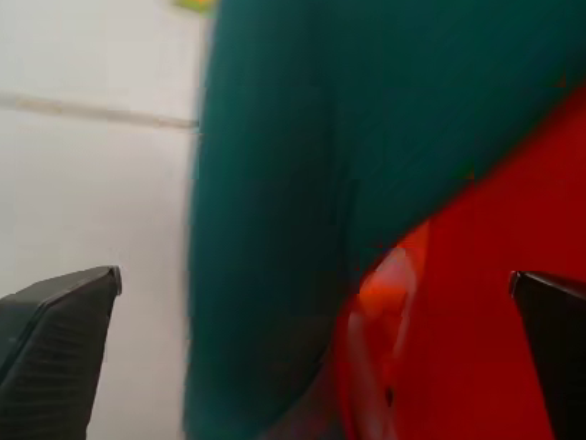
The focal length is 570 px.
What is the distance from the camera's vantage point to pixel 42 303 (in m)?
0.07

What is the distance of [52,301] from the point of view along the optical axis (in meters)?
0.07

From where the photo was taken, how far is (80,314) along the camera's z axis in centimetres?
8.2

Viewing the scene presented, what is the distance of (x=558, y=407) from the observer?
0.09 metres

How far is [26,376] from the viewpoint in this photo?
0.211ft

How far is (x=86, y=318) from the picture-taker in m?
0.08

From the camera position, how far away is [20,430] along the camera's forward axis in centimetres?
6.2

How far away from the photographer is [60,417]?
0.07m

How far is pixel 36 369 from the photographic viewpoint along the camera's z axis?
0.07m
